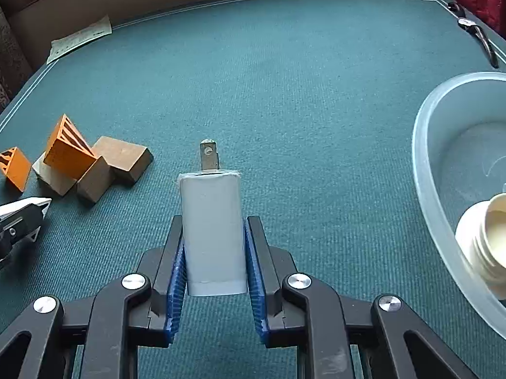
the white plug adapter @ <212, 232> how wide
21 millimetres.
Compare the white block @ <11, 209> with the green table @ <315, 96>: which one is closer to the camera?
The white block.
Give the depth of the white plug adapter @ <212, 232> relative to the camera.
100 millimetres.
